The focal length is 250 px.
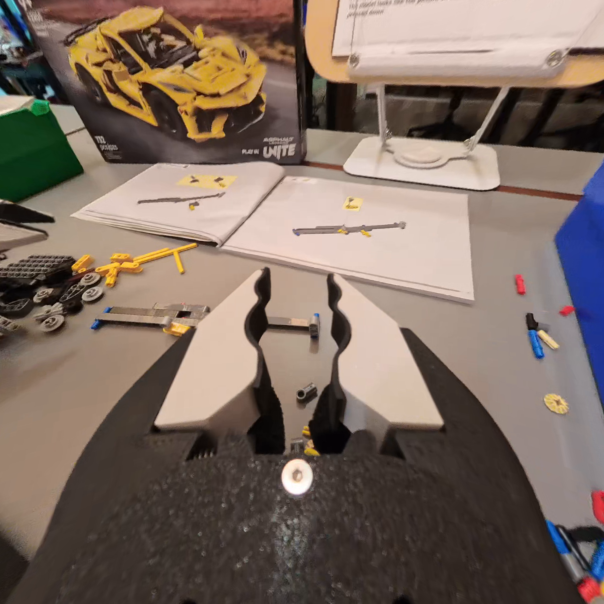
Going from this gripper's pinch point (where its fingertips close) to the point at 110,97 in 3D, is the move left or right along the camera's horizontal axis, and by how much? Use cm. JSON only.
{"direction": "left", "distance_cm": 30.5}

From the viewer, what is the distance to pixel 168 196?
0.39 meters

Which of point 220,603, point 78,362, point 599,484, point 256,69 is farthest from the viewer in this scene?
point 256,69

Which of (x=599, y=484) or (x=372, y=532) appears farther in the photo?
(x=599, y=484)

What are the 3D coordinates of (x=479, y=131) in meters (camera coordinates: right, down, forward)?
(0.262, -0.251, 0.373)

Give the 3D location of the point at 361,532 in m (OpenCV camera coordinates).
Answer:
(0.010, 0.039, 0.043)

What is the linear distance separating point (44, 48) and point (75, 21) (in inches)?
3.03

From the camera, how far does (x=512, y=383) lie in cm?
18.2

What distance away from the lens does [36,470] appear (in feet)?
0.53

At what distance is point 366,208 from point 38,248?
42.3 centimetres

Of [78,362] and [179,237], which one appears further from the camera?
[179,237]

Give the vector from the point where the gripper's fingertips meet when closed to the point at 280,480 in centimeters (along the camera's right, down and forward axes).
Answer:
(-0.3, 5.0, -10.3)

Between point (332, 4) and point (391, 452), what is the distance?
44.8 centimetres

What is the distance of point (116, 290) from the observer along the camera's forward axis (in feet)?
0.87

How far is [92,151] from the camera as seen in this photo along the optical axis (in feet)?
1.76

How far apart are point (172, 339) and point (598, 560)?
0.29 meters

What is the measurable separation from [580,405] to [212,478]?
0.785 feet

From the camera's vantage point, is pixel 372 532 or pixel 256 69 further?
pixel 256 69

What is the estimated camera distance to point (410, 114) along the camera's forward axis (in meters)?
2.63

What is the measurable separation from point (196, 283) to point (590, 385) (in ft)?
1.09

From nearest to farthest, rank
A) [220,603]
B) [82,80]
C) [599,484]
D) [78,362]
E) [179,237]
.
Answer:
[220,603] < [599,484] < [78,362] < [179,237] < [82,80]

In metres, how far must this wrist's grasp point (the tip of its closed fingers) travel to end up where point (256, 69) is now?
0.37

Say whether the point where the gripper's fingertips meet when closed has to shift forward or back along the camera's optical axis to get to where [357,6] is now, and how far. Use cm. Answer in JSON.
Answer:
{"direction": "forward", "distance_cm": 13.3}

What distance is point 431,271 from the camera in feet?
0.83

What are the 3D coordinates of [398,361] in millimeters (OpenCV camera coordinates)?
(30, 19, 80)

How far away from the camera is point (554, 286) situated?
0.24 meters

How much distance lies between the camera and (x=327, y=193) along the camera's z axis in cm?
36.2
